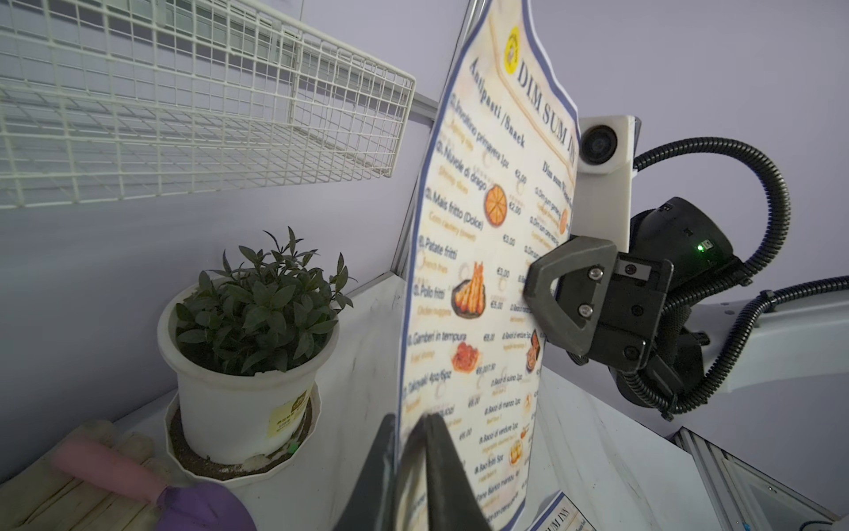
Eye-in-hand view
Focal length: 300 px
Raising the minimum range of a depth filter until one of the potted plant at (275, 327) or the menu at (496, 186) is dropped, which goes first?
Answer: the menu
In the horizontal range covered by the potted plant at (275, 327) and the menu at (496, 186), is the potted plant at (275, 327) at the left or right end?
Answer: left
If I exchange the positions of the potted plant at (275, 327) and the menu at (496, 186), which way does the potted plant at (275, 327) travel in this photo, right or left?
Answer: right
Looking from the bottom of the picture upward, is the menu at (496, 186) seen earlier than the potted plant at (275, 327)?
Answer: no
